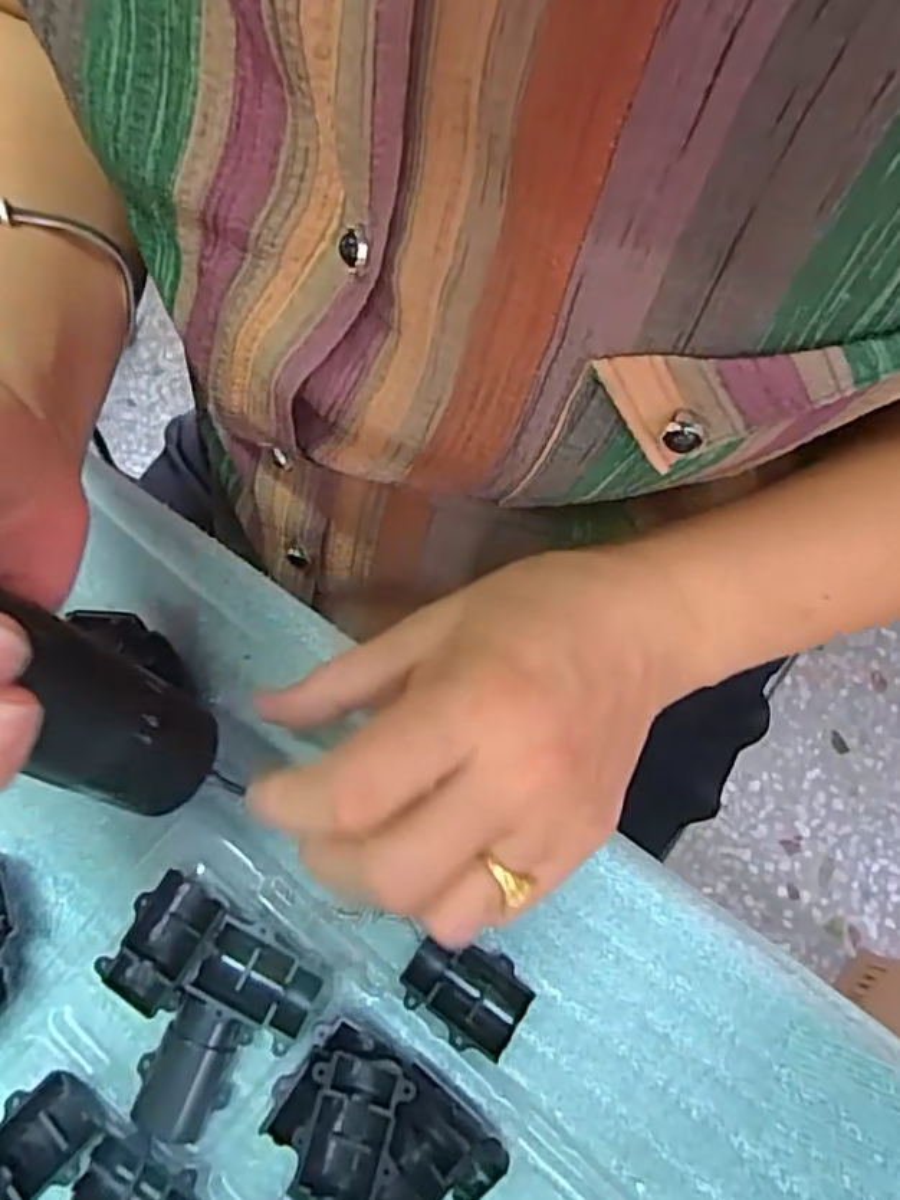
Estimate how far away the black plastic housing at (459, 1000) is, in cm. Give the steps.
Edge pixels: (410, 959), (519, 1024)
Actual size ≈ 4.0 cm
Size in the image = √((519 - 410)² + (1024 - 959)²) = 127 px
Focal length ≈ 800 px
Depth = focal length · actual size / size in the image = 800 · 4.0 / 127 = 25.2 cm
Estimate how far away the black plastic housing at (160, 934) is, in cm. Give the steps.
Edge pixels: (201, 883), (125, 1001)
Actual size ≈ 4.5 cm
Size in the image = √((201 - 125)² + (1001 - 883)²) = 140 px
Depth = focal length · actual size / size in the image = 800 · 4.5 / 140 = 25.7 cm
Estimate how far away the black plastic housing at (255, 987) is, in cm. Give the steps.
Edge pixels: (204, 957), (309, 1013)
Actual size ≈ 3.7 cm
Size in the image = √((309 - 204)² + (1013 - 957)²) = 119 px
Depth = focal length · actual size / size in the image = 800 · 3.7 / 119 = 24.9 cm
